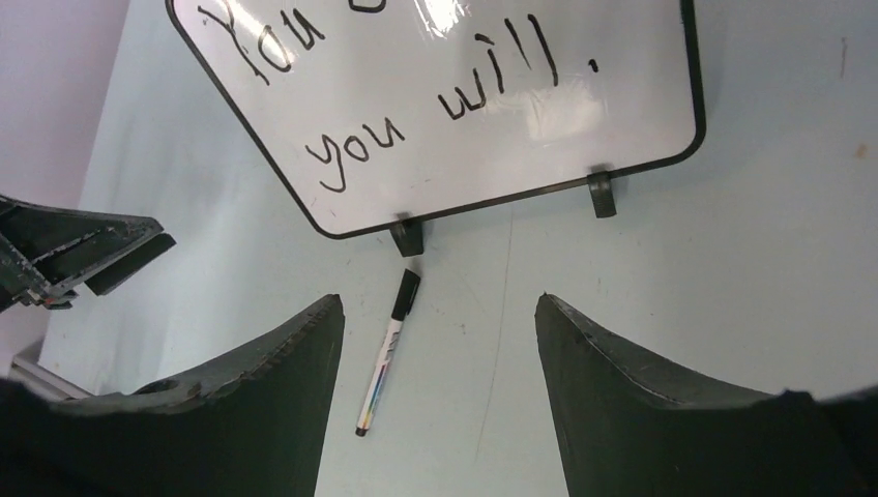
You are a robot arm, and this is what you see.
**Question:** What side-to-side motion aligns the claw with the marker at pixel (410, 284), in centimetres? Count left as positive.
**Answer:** 2.6

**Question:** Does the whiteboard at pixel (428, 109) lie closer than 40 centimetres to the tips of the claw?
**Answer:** yes

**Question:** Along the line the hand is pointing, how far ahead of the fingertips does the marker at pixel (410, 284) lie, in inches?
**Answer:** 5.1

